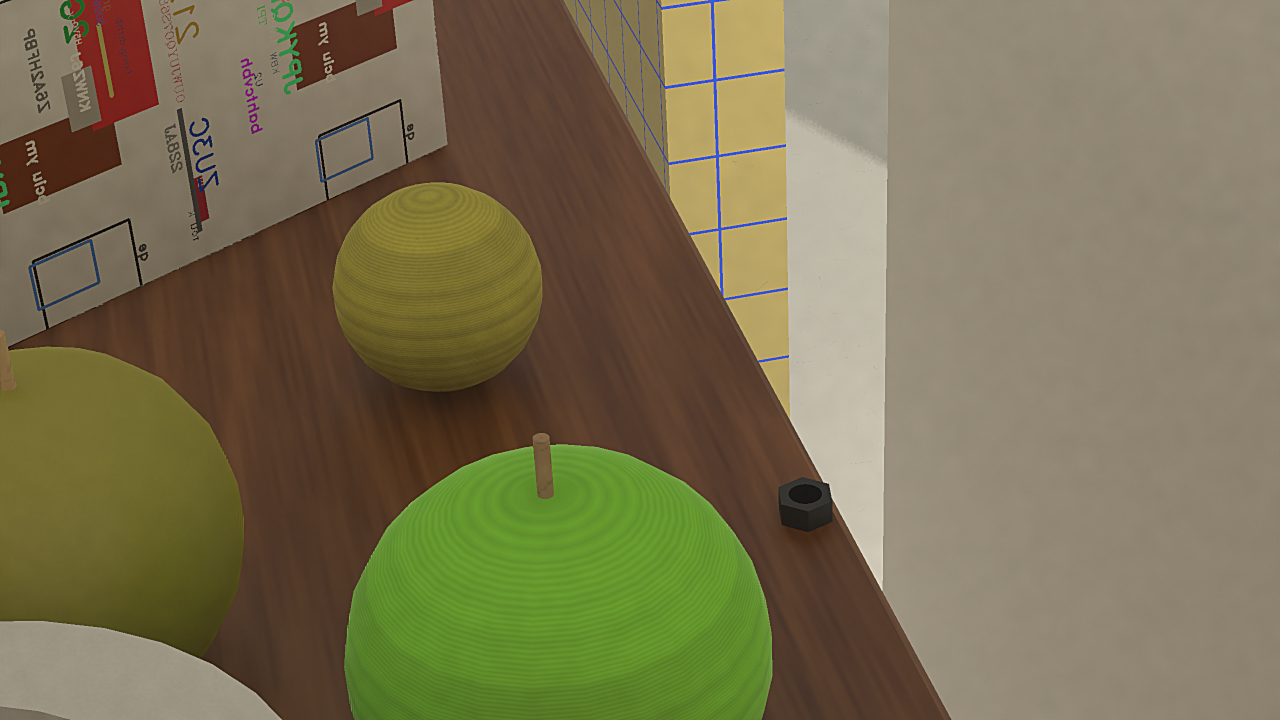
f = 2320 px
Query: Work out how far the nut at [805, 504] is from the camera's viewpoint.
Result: around 43.4 centimeters
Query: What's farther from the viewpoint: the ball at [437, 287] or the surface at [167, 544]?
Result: the ball at [437, 287]
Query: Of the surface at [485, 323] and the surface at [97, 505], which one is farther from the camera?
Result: the surface at [485, 323]
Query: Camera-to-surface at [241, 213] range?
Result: around 53.6 centimeters
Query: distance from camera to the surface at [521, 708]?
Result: around 32.9 centimeters
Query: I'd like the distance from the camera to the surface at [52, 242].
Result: around 50.2 centimeters
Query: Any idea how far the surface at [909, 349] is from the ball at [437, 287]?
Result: around 84.5 centimeters
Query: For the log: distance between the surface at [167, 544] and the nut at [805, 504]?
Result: around 12.4 centimeters
